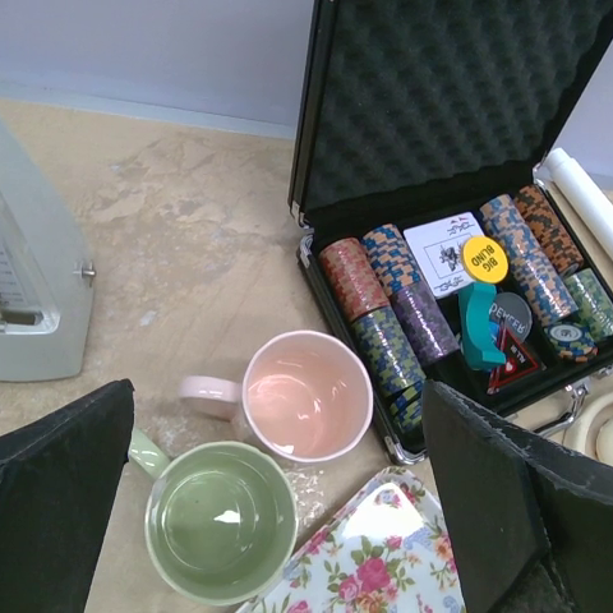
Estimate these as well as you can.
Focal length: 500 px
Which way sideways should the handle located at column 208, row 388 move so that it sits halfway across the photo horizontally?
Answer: Right
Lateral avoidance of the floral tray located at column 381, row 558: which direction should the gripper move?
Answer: Left
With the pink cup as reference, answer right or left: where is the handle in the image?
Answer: Left
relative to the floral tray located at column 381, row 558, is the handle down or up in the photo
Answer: Up
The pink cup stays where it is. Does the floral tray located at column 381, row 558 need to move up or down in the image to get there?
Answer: Up
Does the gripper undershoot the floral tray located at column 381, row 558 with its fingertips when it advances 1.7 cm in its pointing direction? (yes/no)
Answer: Yes
